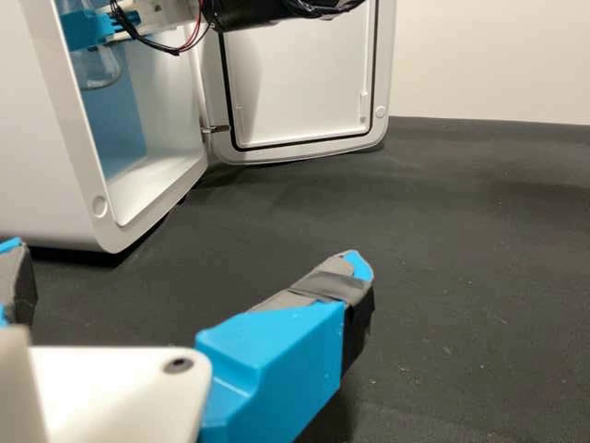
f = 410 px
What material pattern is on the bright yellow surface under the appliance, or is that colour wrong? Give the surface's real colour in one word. Black
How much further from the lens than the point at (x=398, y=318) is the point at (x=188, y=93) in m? 0.226 metres
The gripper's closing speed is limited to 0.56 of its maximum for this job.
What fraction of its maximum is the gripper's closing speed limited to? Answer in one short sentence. The closing speed is limited to 0.56 of its maximum.
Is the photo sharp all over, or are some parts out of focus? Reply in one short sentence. The nearest white gripper part at the bottom left looks blurry, while much of the rest is clearer.
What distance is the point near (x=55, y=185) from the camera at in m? 0.327 metres
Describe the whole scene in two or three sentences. A white box-shaped appliance stands open on a dark cloth-like surface, with a pale wall behind it. Part of a mechanism with blue parts and dark and red wires reaches in at the top, near a clear rounded object. In the foreground are blue and white gripper parts with grey and black tape on the fingertips.
